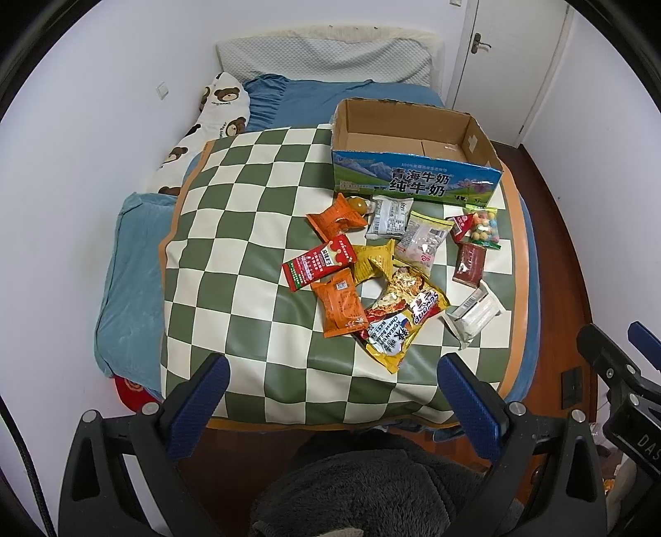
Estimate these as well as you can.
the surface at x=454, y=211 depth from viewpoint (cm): 46.5
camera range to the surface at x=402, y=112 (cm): 50.9
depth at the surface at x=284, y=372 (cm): 41.6
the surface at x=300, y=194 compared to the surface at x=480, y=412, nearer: surface at x=480, y=412
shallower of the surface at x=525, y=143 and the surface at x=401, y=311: surface at x=401, y=311
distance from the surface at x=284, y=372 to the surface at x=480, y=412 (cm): 38.6
